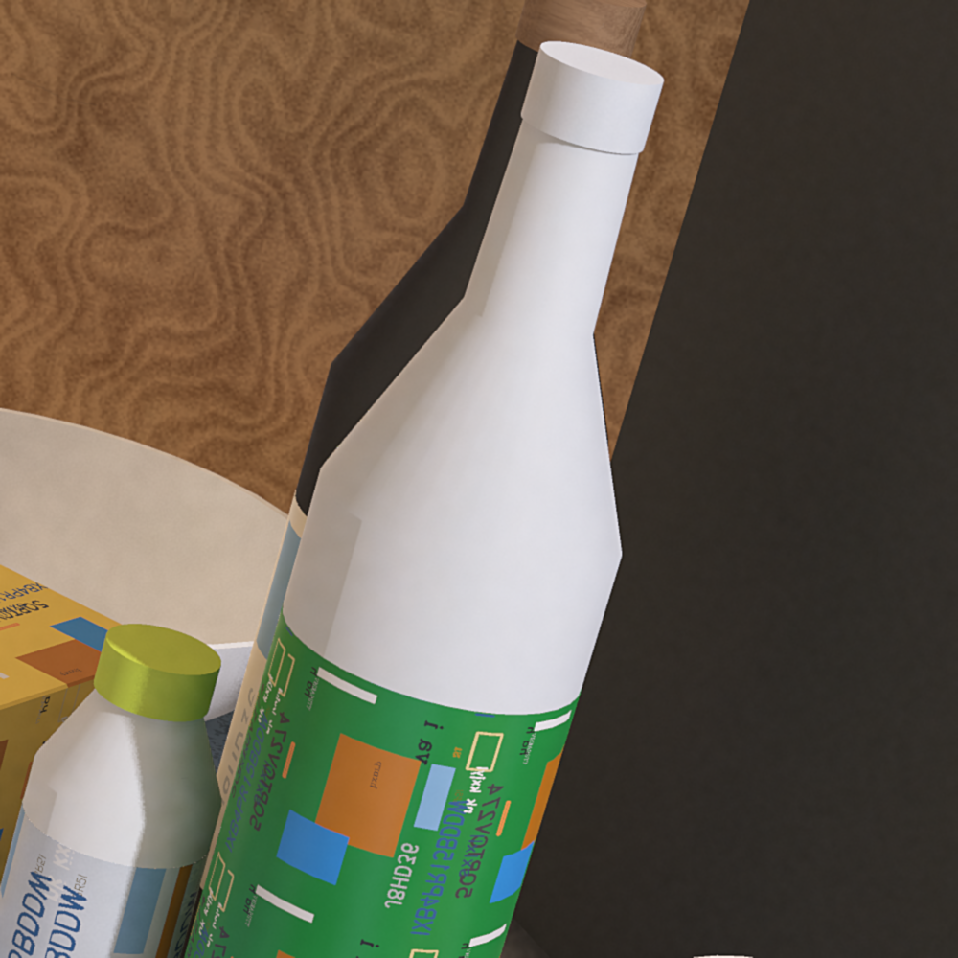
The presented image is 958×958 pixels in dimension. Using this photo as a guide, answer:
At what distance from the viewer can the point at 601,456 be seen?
0.98m

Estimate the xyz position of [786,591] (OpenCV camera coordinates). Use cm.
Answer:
(8.5, 3.1, 113.1)

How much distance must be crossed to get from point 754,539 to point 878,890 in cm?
11.5

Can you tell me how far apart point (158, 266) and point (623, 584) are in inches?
18.88

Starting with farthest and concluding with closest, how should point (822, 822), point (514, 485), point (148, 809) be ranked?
point (822, 822), point (148, 809), point (514, 485)

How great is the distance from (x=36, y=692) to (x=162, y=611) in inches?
9.78

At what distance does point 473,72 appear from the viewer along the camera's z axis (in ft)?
5.25

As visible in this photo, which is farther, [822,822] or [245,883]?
[822,822]

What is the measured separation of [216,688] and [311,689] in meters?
0.26

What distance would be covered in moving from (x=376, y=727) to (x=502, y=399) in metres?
0.08

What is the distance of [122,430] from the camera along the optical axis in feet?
5.44

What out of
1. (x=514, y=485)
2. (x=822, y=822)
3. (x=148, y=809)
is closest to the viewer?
(x=514, y=485)

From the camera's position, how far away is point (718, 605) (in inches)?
45.62

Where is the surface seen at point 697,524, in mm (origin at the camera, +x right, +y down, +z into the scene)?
(63, 13, 1172)

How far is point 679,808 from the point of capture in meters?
1.17

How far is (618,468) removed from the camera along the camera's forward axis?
1.21 metres

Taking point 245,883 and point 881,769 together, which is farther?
point 881,769

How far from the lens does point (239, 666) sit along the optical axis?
123.7cm

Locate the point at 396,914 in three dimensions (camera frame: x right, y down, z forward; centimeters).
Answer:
(-2.0, 10.5, 98.6)

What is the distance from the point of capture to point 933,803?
41.94 inches

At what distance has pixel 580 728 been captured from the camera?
121.7cm

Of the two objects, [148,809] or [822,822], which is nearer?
[148,809]

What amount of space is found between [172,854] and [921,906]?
196mm
